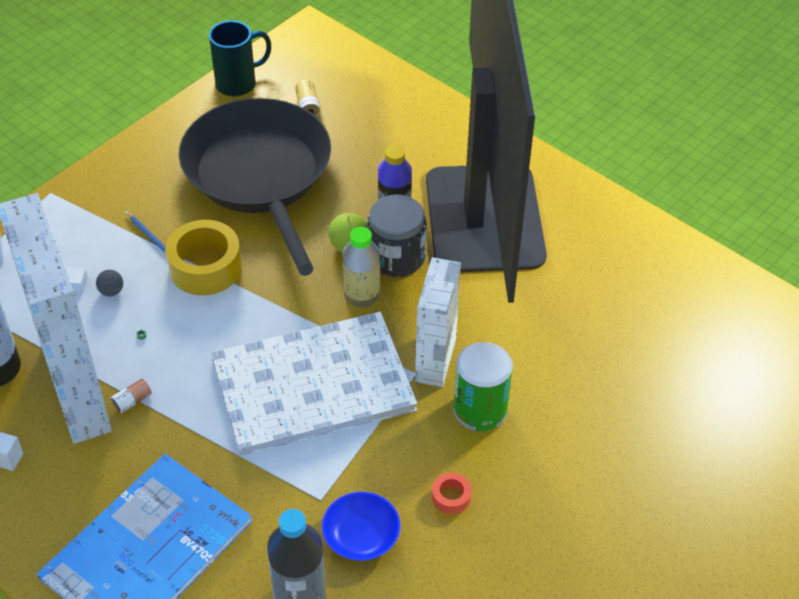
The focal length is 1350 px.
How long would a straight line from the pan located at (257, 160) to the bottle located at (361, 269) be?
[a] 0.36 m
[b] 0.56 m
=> a
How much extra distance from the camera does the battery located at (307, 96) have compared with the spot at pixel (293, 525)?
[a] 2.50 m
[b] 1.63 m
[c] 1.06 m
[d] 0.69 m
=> d
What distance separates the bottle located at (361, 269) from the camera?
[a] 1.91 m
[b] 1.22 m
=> a
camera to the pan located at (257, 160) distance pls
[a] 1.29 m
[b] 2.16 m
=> b
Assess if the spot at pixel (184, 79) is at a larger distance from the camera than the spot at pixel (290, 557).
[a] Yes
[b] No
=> a
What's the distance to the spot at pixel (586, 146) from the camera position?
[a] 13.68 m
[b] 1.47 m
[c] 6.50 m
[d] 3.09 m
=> d
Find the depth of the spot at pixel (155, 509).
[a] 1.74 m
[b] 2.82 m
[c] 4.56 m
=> a
